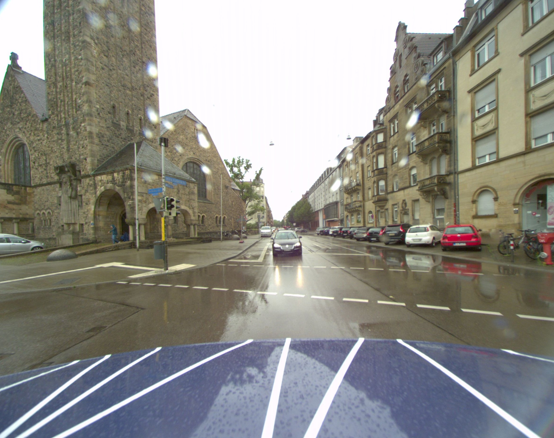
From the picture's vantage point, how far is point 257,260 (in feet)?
39.8

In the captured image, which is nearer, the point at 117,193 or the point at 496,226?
the point at 496,226

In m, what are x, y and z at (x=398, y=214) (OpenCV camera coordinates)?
(15.20, -0.48, 25.97)

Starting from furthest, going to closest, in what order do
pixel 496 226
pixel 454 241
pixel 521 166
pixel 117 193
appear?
pixel 117 193, pixel 496 226, pixel 521 166, pixel 454 241

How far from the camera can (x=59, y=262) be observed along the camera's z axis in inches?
515

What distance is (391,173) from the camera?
27.8 meters

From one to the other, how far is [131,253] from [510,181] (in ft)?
85.7

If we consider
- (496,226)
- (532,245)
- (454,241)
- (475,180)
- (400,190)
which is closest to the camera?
(532,245)

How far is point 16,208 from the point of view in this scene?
23784 millimetres

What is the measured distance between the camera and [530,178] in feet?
39.6

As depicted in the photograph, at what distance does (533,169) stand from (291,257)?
15015 millimetres

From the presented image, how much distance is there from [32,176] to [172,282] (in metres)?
28.9

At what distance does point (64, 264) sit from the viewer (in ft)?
40.4

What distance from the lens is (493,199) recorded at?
14444 mm

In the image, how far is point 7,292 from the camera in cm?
740

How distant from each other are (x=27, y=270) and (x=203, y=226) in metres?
23.9

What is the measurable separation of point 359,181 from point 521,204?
2505 cm

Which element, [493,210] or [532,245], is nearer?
[532,245]

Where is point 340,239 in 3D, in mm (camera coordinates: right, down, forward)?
(8574, 2736, 28072)

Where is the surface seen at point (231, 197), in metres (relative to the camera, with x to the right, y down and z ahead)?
(-8.46, -3.94, 41.95)

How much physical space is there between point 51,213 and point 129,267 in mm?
20863

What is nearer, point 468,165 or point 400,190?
point 468,165

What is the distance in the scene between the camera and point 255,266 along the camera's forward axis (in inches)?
405
